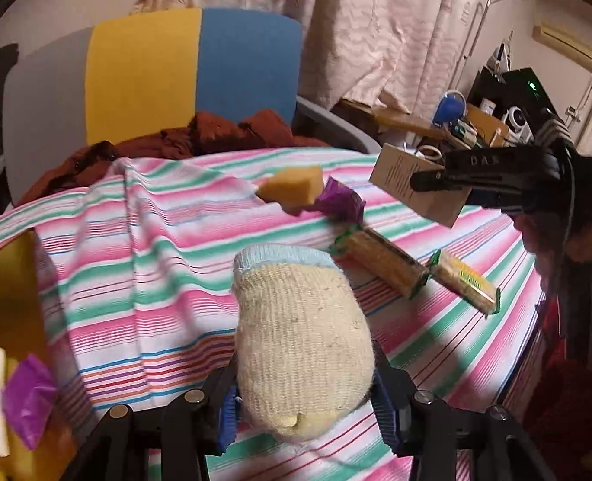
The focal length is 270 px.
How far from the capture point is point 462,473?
111mm

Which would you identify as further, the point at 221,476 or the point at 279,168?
the point at 279,168

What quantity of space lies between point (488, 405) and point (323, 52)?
1.101 metres

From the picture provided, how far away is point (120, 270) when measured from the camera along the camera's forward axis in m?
0.207

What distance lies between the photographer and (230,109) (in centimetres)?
81.3

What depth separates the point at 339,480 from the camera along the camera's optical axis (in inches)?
4.42

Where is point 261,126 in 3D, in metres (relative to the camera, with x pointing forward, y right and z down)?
(0.462, -0.064, -0.212)

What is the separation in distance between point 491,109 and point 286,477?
8.129 feet

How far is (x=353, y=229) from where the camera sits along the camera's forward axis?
0.303m

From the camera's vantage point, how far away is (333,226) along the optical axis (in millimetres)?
323

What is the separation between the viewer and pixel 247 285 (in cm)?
9.5

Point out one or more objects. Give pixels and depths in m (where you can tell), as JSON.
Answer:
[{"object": "striped desk", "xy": [150, 283], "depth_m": 0.201}, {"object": "yellow box", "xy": [8, 314]}, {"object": "cream knitted sock", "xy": [302, 340], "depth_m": 0.083}]

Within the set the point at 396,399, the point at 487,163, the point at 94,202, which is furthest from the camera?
the point at 94,202

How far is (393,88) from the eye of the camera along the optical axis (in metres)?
1.130

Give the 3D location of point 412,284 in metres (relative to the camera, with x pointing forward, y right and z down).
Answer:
(0.243, 0.115, 0.042)

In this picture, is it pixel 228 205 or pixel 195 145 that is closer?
pixel 228 205

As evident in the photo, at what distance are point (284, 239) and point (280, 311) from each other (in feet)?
0.656

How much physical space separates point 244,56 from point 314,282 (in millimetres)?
930
